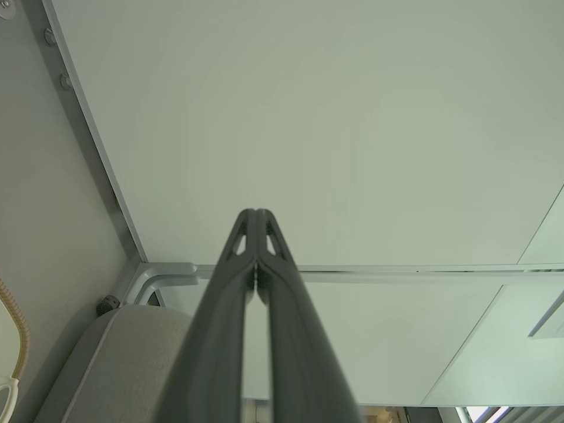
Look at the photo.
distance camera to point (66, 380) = 54.4 centimeters
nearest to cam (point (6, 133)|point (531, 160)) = Point (6, 133)
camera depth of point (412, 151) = 67.1 centimeters
